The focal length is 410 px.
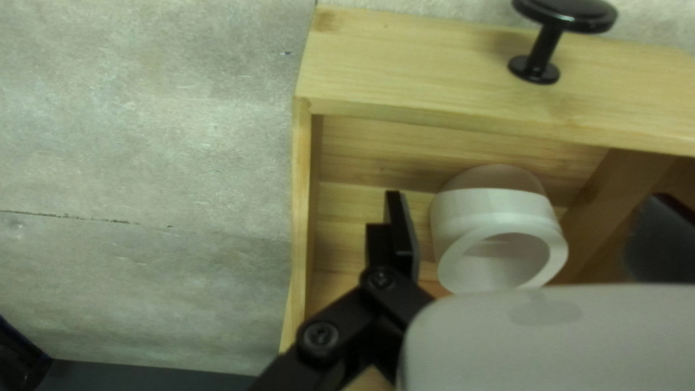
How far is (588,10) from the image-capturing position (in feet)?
0.382

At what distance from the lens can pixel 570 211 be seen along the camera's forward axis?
8.99 inches

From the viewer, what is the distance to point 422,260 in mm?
274

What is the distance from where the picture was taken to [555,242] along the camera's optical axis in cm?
19.1

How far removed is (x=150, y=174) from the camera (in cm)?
24.4

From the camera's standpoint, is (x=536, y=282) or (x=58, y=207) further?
(x=58, y=207)

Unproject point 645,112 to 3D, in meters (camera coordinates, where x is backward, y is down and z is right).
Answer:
(-0.126, -0.026, 0.092)

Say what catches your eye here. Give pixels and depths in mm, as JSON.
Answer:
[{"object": "black knob", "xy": [563, 9], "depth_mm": 114}, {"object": "drawer", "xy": [362, 150], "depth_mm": 210}, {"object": "white tape roll", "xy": [499, 205], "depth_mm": 192}]

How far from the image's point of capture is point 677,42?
16.7 cm

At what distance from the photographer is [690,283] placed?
0.123 metres

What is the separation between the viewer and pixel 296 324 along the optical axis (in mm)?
206

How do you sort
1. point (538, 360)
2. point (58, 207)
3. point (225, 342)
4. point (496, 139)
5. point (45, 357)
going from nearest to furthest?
point (538, 360), point (496, 139), point (58, 207), point (225, 342), point (45, 357)

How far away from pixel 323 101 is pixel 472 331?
0.072 m

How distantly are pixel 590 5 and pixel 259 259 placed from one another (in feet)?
0.842

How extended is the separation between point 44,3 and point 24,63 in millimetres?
38

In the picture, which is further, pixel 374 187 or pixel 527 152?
pixel 374 187

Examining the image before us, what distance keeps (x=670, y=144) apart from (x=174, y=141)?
0.215 meters

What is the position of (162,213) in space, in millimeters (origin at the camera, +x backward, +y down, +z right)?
(-271, 12, -122)
